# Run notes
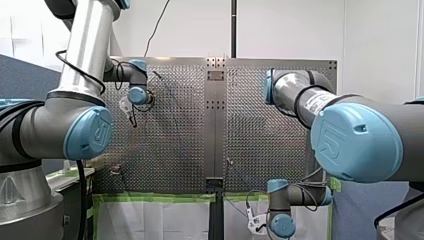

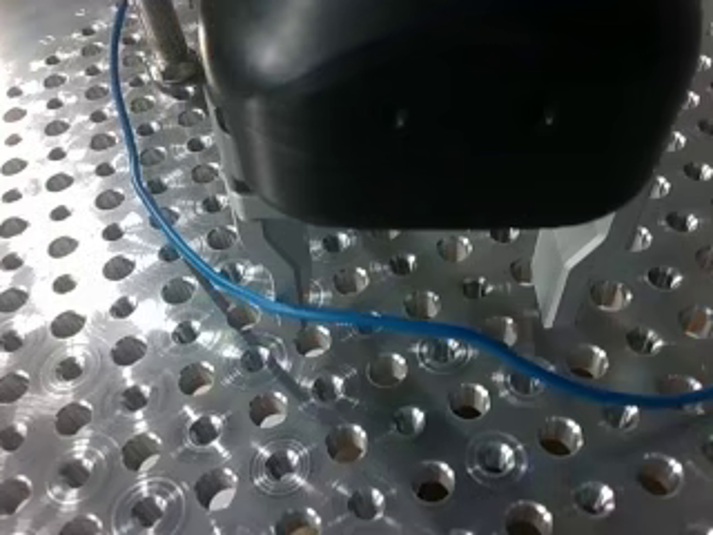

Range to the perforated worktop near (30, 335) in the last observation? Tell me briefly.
7 in or so.

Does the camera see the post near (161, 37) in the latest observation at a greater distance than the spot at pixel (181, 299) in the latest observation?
yes

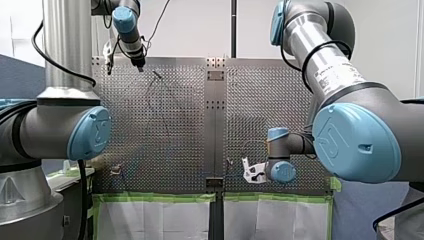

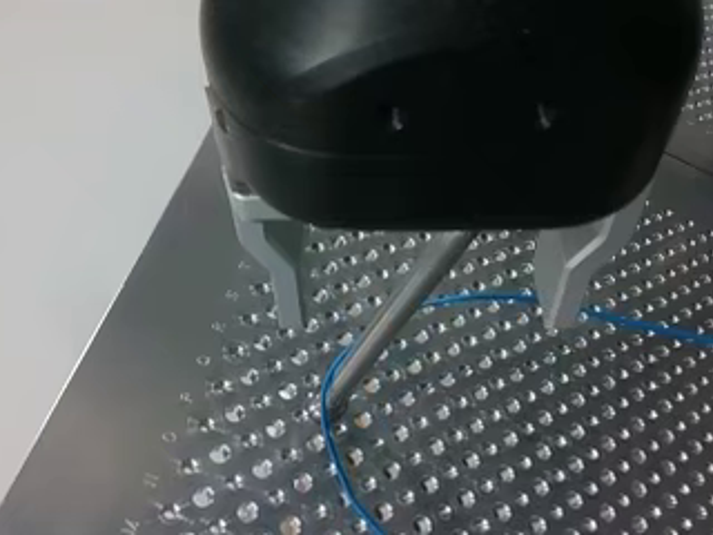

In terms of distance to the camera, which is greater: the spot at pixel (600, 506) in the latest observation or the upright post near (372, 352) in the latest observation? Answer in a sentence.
That's the spot at pixel (600, 506) in the latest observation.

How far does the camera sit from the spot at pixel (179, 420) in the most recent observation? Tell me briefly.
12 in or so.

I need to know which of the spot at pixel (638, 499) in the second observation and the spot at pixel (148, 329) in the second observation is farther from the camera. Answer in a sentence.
The farther one is the spot at pixel (148, 329) in the second observation.

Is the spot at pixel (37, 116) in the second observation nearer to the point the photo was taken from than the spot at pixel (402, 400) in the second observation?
no

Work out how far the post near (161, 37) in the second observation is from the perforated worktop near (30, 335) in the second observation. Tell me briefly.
roughly 4 in

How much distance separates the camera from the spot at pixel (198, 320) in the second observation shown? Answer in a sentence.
It's about 7 in away.

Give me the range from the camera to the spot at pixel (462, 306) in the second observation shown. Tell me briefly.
6 in or so.

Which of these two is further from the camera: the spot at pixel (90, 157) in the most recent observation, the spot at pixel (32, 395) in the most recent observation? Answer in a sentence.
The spot at pixel (90, 157) in the most recent observation, it's more distant.

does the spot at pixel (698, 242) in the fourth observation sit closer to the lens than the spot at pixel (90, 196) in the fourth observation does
no

